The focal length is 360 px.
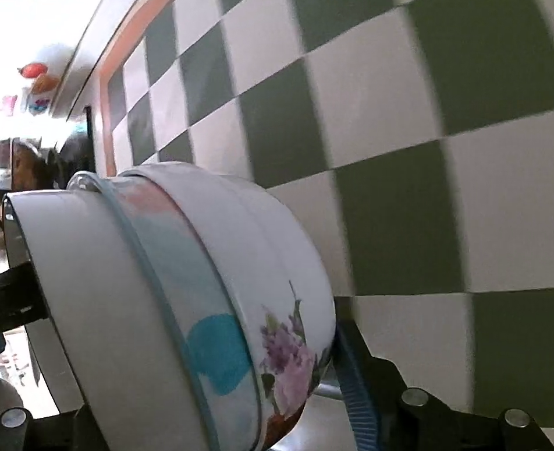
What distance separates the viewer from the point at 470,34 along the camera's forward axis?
0.438 feet

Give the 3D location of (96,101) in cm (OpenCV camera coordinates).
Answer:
(-29.3, -20.5, 51.6)

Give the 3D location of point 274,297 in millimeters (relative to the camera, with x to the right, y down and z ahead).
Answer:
(-1, 18, 90)

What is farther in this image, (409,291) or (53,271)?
(409,291)

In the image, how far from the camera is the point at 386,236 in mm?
185

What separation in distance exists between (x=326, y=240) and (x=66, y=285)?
168 mm

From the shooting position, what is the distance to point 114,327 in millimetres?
64

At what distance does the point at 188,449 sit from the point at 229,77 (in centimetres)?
25.5

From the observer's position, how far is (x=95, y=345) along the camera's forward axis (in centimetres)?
6.1

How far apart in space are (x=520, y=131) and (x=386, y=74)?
0.248 feet

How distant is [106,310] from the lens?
65 millimetres

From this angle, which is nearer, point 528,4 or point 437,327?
point 528,4

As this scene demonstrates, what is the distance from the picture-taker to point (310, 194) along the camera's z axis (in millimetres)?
219

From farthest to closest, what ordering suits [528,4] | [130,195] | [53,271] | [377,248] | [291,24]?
[291,24] > [377,248] > [528,4] > [130,195] > [53,271]

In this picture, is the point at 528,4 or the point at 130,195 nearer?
the point at 130,195

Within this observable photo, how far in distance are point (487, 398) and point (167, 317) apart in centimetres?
16.6

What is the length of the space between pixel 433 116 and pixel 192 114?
0.216 metres

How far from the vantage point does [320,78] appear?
0.201 metres

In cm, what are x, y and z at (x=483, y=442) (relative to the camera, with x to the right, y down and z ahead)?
(4.7, 4.8, 6.1)

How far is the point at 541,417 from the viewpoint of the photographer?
4.83 inches

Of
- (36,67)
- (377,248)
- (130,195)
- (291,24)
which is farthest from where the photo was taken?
(36,67)

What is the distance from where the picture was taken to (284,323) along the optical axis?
9.0 centimetres
